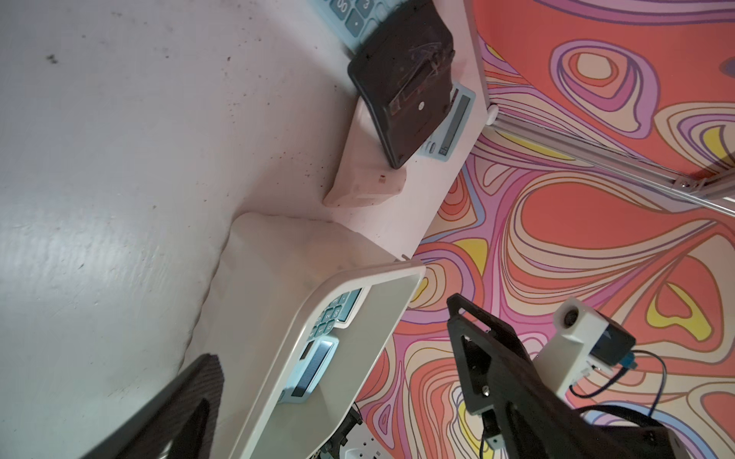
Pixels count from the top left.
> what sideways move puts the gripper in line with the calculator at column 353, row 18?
Roughly 1.4cm left.
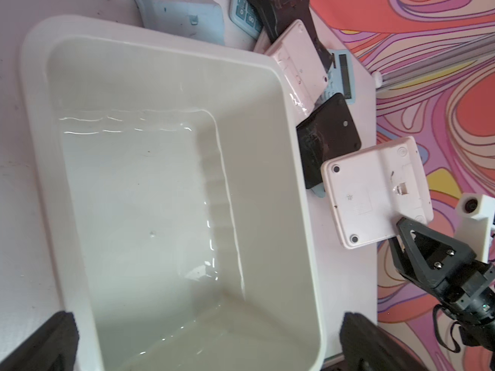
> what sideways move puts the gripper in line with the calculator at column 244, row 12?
Roughly 3.6cm right.
